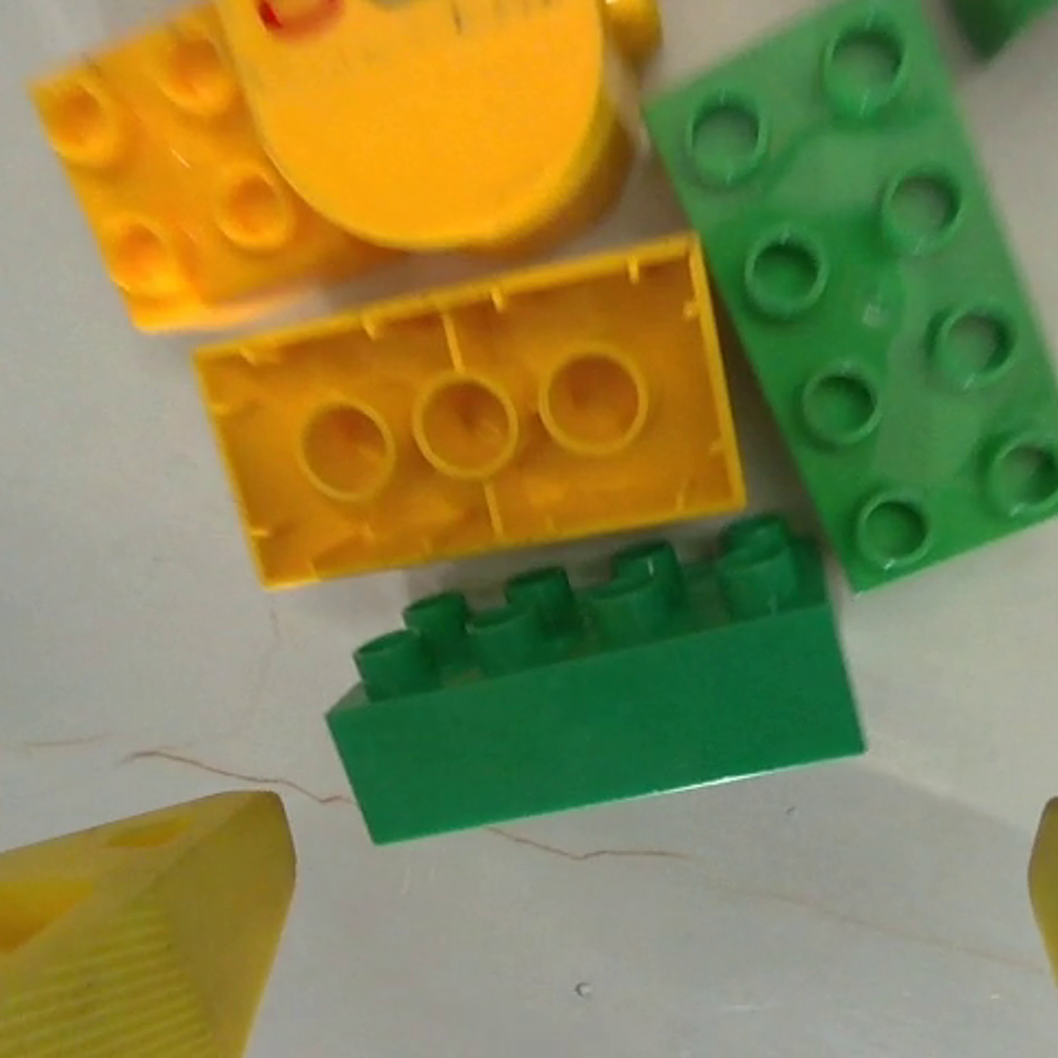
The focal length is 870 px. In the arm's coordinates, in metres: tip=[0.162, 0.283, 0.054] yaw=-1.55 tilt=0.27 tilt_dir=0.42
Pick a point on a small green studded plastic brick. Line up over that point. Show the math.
Small green studded plastic brick: at (821, 159)
Going straight down, the gripper lands at: (672, 795)
Gap right in the picture: about 0.015 m
Gap up in the picture: about 0.073 m
Picture right, in the arm's axes = (cos(yaw), sin(yaw)) = (cos(-1.55), sin(-1.55)) = (0.021, -1.000)
Picture up, in the arm's axes = (-sin(yaw), cos(yaw)) = (1.000, 0.021)
Move = gap right * picture right + gap up * picture up = 0.015 * (0.021, -1.000) + 0.073 * (1.000, 0.021) = (0.073, -0.013) m
Goal = tip + move = (0.162, 0.283) + (0.073, -0.013) = (0.235, 0.270) m
Distance to move = sqrt(0.073^2 + (-0.013)^2) = 0.074 m
Lined up already (within 0.02 m)? 0.074 >= 0.02, so no
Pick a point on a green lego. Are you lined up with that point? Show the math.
Green lego: at (668, 677)
Going straight down, the gripper lands at: (672, 795)
Gap right in the picture: about -0.001 m
Gap up in the picture: about 0.015 m
Picture right, in the arm's axes = (cos(yaw), sin(yaw)) = (cos(-1.55), sin(-1.55)) = (0.021, -1.000)
Picture up, in the arm's axes = (-sin(yaw), cos(yaw)) = (1.000, 0.021)
Move = gap right * picture right + gap up * picture up = -0.001 * (0.021, -1.000) + 0.015 * (1.000, 0.021) = (0.015, 0.001) m
Goal = tip + move = (0.162, 0.283) + (0.015, 0.001) = (0.177, 0.284) m
Distance to move = sqrt(0.015^2 + 0.001^2) = 0.015 m
Lined up (within 0.02 m)? 0.015 < 0.02, so yes
